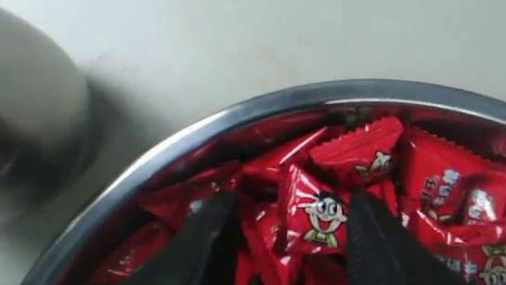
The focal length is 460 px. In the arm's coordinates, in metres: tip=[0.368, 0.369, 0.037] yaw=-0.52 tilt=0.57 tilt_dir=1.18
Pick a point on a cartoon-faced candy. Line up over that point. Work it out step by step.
Cartoon-faced candy: at (322, 213)
Where the gripper would land: (298, 218)
Error right in the image ≈ 0.007 m
Error up in the image ≈ 0.002 m
Image right, in the arm's axes = (cos(yaw), sin(yaw)) = (cos(-0.52), sin(-0.52)) = (0.868, -0.497)
Image up, in the arm's axes = (-sin(yaw), cos(yaw)) = (0.497, 0.868)
Move = error right × image right + error up × image up = 0.007 × (0.868, -0.497) + 0.002 × (0.497, 0.868) = (0.007, -0.002) m
New position = tip + move = (0.368, 0.369) + (0.007, -0.002) = (0.375, 0.367) m
Distance to move = √(0.007² + (-0.002)²) = 0.007 m
Lined up before moving (within 0.02 m)? 0.007 < 0.02, so yes
